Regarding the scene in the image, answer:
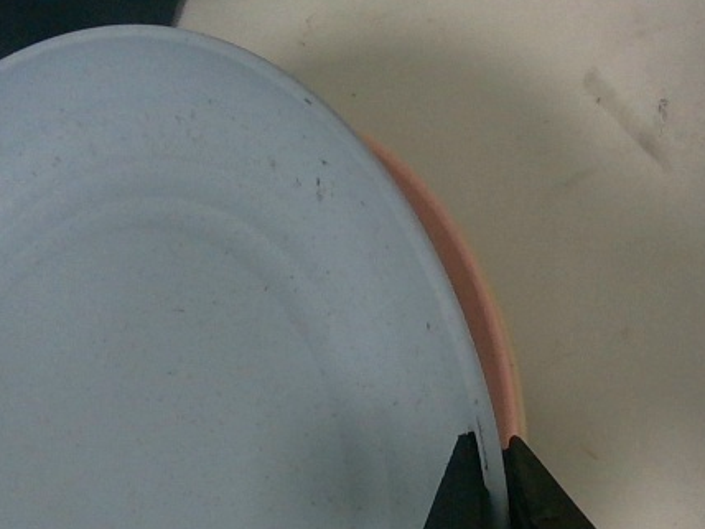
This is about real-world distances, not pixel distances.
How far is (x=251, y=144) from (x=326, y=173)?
0.93 inches

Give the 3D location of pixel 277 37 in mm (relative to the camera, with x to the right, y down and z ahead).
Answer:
(-31, -95, 284)

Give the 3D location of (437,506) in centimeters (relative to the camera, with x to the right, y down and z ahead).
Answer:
(1.1, 3.1, 8.0)

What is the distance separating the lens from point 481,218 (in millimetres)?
212

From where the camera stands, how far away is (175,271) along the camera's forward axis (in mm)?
159

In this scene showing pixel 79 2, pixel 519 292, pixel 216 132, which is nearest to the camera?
pixel 216 132

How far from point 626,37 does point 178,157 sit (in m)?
0.14

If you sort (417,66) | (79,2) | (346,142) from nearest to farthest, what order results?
(346,142)
(417,66)
(79,2)

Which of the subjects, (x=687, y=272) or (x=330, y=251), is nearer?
(x=330, y=251)

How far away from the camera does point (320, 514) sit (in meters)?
0.13

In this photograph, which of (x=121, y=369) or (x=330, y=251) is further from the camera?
(x=121, y=369)

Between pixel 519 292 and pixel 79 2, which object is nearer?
pixel 519 292

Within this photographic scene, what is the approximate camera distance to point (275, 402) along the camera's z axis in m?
0.14

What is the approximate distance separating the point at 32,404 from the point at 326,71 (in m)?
0.16

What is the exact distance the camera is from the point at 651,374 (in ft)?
0.57

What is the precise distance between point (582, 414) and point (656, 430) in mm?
20

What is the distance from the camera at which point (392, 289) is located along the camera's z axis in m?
0.12

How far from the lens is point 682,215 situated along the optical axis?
0.598 feet

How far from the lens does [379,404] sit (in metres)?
0.12

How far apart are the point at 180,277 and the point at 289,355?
1.45 inches

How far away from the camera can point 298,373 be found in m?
0.14

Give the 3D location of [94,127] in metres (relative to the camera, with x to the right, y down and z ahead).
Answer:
(-0.064, -0.034, 0.172)

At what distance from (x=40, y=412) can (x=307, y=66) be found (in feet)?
0.55
